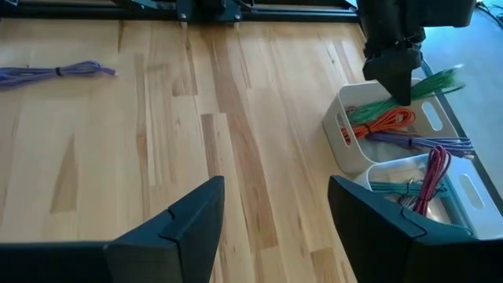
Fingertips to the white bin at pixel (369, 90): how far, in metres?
Looks like 0.402 metres.
